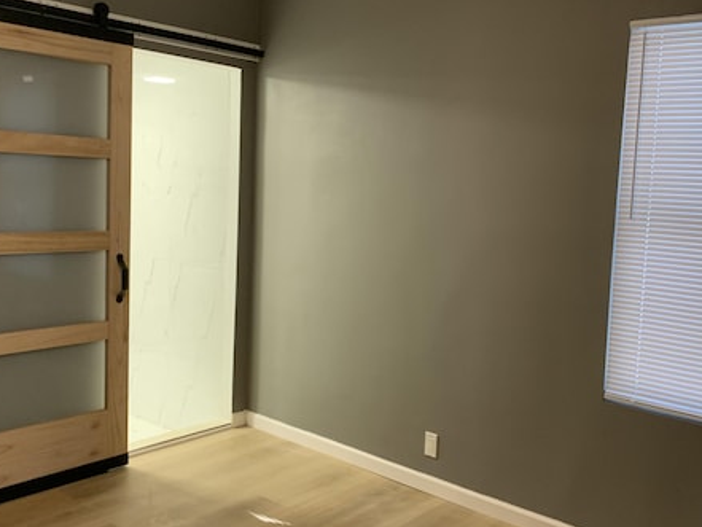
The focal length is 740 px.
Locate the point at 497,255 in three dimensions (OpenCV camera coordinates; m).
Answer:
(0.67, -0.04, 3.32)

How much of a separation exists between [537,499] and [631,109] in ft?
5.65

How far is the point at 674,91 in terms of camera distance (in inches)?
108

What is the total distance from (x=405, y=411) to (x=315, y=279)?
0.91 metres

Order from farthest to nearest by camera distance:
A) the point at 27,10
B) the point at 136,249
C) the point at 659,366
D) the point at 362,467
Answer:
the point at 136,249, the point at 362,467, the point at 27,10, the point at 659,366

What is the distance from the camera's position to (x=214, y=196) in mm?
4557

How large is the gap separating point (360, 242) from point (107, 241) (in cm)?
126

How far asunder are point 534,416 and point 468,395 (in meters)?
0.35

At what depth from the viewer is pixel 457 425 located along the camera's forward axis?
352 centimetres

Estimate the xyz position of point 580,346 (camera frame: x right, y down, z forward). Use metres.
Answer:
(0.97, 0.35, 3.06)

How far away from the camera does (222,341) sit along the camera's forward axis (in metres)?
4.60

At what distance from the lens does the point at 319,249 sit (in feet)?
13.6

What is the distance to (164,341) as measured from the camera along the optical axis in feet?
16.6

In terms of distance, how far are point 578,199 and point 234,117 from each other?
7.29ft

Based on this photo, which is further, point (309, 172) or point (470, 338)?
point (309, 172)

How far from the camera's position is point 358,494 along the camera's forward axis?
3.64m

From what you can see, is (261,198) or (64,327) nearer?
(64,327)

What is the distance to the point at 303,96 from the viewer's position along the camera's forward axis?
4.17 metres

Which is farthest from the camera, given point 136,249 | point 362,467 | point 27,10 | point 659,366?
point 136,249

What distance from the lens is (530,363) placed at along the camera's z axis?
10.6 feet

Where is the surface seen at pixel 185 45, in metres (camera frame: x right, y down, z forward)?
(-0.88, -1.17, 4.01)

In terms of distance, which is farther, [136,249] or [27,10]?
[136,249]

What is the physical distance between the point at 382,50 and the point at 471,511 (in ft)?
7.60
